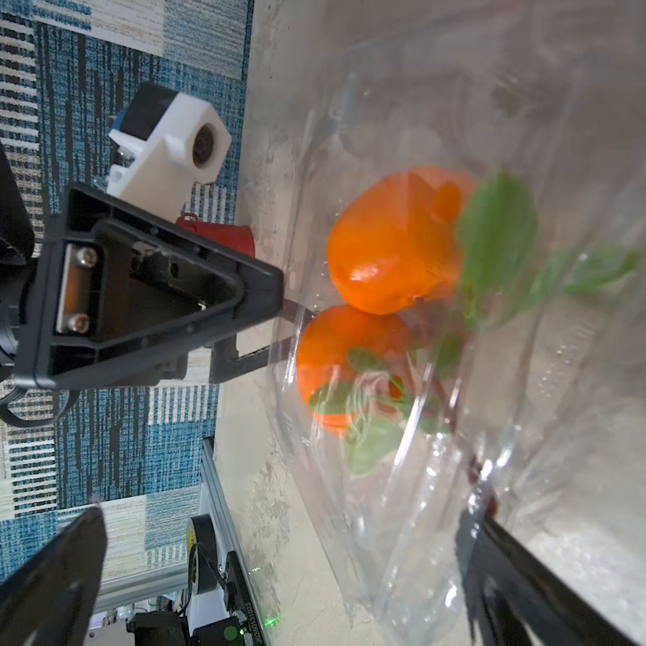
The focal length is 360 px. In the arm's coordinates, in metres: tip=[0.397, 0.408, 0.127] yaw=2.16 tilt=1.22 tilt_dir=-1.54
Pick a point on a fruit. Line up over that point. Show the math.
Fruit: pixel (392, 250)
Going straight down, the gripper lands at: (542, 472)
Error right in the image ~ -0.028 m
Error up in the image ~ 0.082 m
Image right, in the arm's axes = (cos(yaw), sin(yaw)) = (cos(2.16), sin(2.16)) = (-0.556, 0.831)
Image up, in the arm's axes = (-sin(yaw), cos(yaw)) = (-0.831, -0.556)
Move = error right * image right + error up * image up = -0.028 * (-0.556, 0.831) + 0.082 * (-0.831, -0.556) = (-0.053, -0.069) m
New position = tip + move = (0.397, 0.408) + (-0.053, -0.069) = (0.344, 0.339) m
Length of the move = sqrt((-0.053)**2 + (-0.069)**2) = 0.087 m
Lined up to begin with (within 0.02 m)? 0.087 >= 0.02, so no
